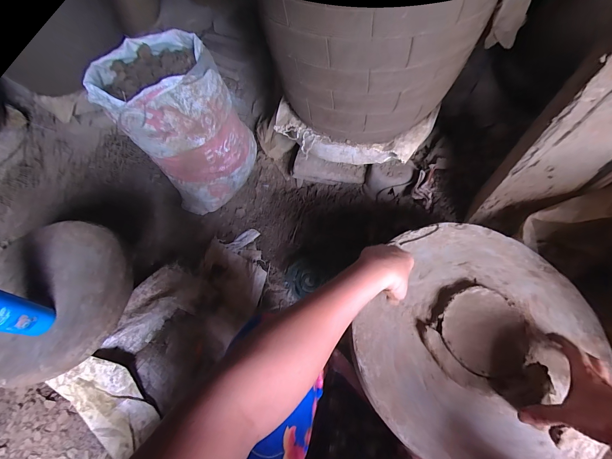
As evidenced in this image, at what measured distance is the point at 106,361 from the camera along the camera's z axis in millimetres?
625

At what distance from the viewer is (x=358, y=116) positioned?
0.569 metres

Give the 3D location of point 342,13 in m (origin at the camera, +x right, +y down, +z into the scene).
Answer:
(0.050, -0.296, 0.398)

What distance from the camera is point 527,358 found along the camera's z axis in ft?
1.325

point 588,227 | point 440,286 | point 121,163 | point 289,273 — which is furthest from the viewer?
point 121,163

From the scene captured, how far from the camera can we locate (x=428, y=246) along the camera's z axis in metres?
0.490

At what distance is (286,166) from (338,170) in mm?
195

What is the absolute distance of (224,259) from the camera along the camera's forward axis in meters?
0.841

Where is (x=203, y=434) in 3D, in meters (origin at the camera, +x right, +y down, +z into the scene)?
(-0.071, 0.142, 0.200)

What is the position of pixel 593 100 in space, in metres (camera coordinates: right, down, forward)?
(0.374, -0.169, 0.378)

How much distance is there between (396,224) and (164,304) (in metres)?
0.619

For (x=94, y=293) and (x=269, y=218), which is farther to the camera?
(x=269, y=218)

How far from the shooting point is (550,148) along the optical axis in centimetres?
44.9

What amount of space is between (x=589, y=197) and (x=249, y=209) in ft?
2.555

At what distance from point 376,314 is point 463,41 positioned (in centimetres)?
45.3

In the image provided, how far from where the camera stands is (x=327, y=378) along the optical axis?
65.3 centimetres

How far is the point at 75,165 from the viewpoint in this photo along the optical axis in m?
0.967

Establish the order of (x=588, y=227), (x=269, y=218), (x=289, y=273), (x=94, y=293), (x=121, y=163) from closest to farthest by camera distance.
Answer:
(x=588, y=227)
(x=94, y=293)
(x=289, y=273)
(x=269, y=218)
(x=121, y=163)

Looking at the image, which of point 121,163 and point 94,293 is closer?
point 94,293

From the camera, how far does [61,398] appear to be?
615 millimetres

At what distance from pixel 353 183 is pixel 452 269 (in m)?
0.414

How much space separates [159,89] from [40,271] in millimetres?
445
